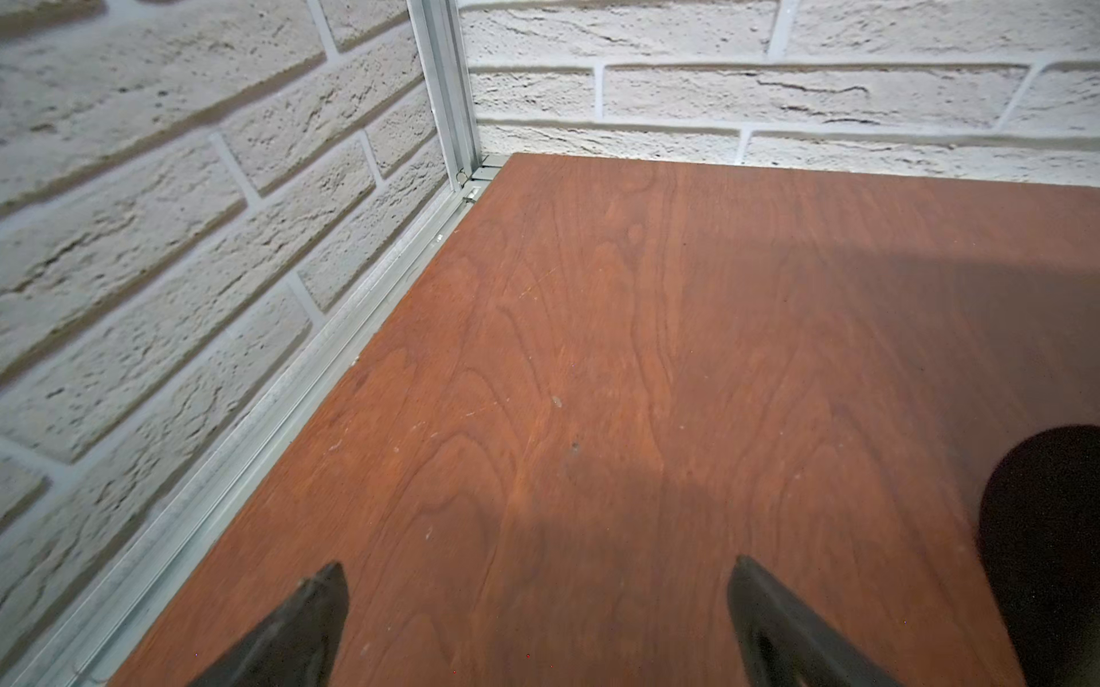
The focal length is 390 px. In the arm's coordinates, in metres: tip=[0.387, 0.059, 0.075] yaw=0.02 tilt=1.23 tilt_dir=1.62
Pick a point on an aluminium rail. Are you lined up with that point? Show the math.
Aluminium rail: at (310, 381)
Where the gripper would land, going straight down: (558, 632)
Gap right in the picture ≈ -0.166 m
Gap up in the picture ≈ 0.141 m
Picture right, in the arm's axes = (cos(yaw), sin(yaw)) = (cos(0.02), sin(0.02)) = (1.000, 0.020)
Picture up, in the arm's axes = (-sin(yaw), cos(yaw)) = (-0.020, 1.000)
Move = gap right · picture right + gap up · picture up = -0.166 · (1.000, 0.020) + 0.141 · (-0.020, 1.000) = (-0.169, 0.138) m
Target = tip + move = (0.387, 0.059) + (-0.169, 0.138) = (0.218, 0.197) m
Length of the move = √((-0.169)² + 0.138²) = 0.218 m
Lined up (within 0.02 m)? 0.218 ≥ 0.02, so no
